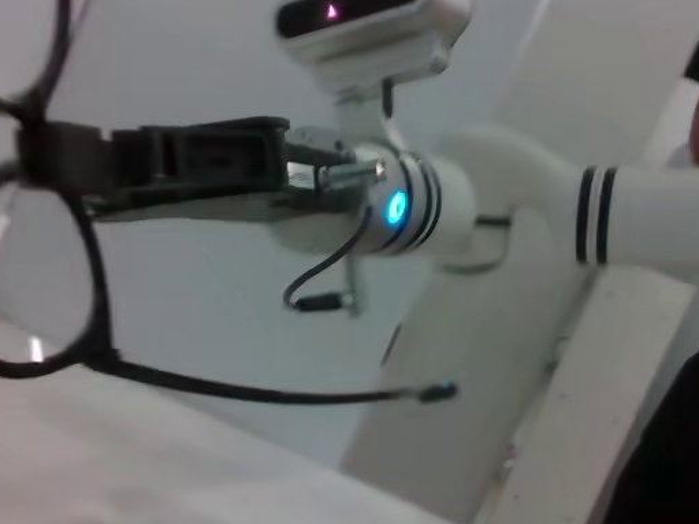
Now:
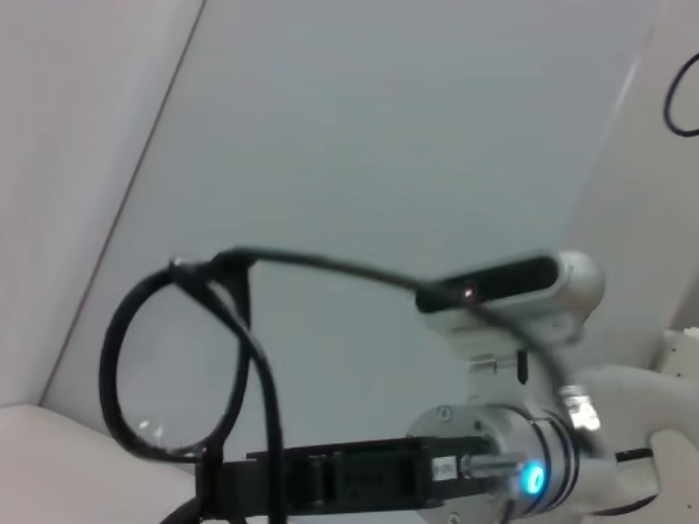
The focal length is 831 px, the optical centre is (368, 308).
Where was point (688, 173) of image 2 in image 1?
[624, 96]
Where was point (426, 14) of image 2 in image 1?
out of view
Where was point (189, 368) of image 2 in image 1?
[117, 272]
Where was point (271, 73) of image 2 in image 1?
out of view
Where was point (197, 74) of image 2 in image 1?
out of view
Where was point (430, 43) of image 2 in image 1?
out of view
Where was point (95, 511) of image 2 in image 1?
[20, 401]
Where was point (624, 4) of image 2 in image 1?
out of view
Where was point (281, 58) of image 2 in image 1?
out of view
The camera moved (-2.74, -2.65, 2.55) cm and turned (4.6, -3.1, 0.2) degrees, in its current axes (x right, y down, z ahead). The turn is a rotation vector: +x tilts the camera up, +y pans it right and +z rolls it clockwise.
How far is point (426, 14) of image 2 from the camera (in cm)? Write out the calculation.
Match in image 1: out of view, so can't triangulate
Depth ≈ 76.4 cm
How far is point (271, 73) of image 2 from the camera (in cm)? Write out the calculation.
Match in image 1: out of view, so can't triangulate
Depth ≈ 78.7 cm
